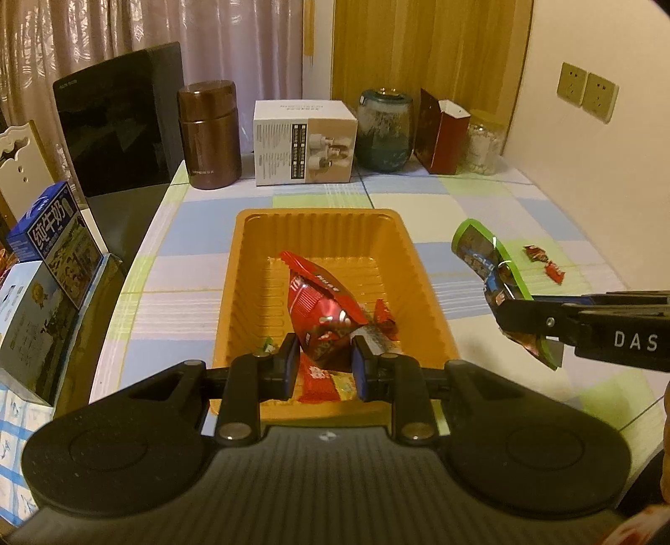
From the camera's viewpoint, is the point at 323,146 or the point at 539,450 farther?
the point at 323,146

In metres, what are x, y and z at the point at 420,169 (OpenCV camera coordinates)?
(0.207, -0.213, 0.647)

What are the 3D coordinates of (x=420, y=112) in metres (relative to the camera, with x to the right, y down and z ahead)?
(0.211, -0.341, 0.618)

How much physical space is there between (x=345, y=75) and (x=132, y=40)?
3.874 feet

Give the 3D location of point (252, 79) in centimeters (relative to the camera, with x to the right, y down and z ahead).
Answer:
(-33.9, -85.4, 122.5)

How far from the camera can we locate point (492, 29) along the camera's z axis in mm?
502

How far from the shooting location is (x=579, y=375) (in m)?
0.283

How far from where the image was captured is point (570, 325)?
0.110 meters

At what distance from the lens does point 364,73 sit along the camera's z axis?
57.8cm

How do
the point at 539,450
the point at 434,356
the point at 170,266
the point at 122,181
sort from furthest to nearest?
the point at 122,181 → the point at 170,266 → the point at 434,356 → the point at 539,450

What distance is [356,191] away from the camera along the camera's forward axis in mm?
566

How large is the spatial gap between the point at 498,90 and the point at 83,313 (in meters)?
1.228

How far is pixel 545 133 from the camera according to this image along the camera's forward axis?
1.882 feet

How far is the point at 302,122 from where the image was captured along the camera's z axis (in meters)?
0.491

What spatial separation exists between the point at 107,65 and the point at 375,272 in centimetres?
76.2

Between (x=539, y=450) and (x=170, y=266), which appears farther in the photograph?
(x=170, y=266)

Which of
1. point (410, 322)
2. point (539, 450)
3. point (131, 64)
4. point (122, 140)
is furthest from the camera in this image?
point (122, 140)

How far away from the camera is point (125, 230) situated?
0.813 meters

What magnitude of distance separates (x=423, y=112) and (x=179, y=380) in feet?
2.238

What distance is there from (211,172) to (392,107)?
361 mm

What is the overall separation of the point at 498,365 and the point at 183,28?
159.8 cm

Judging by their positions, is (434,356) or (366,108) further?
(366,108)

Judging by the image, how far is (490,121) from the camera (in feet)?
1.886
